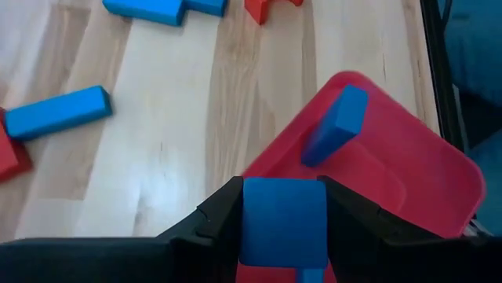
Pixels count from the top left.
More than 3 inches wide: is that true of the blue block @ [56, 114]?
No
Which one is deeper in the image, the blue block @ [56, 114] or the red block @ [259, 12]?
The red block
